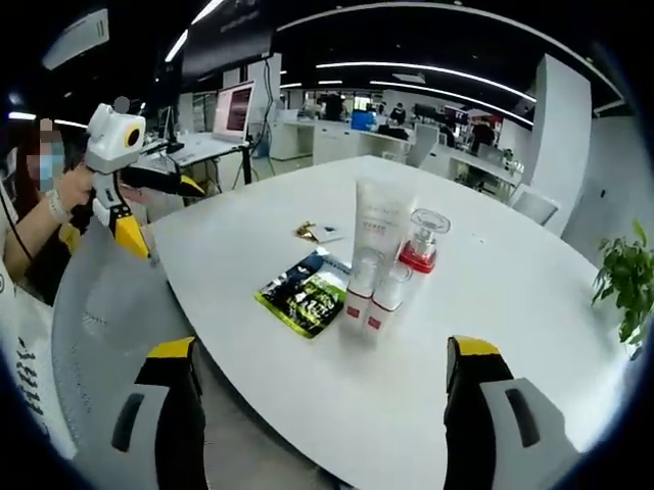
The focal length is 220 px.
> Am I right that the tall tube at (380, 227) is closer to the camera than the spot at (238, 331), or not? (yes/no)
Yes.
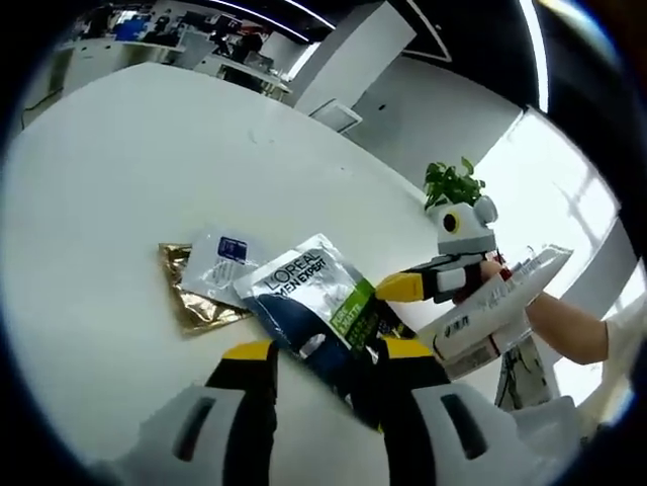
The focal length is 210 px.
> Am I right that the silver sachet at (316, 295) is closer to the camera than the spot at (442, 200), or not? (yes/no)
Yes.
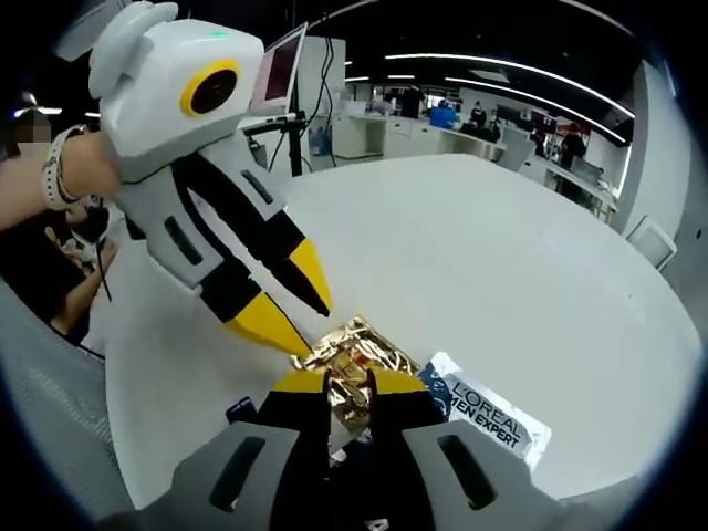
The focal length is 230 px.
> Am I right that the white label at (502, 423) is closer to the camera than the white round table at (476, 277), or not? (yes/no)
Yes.
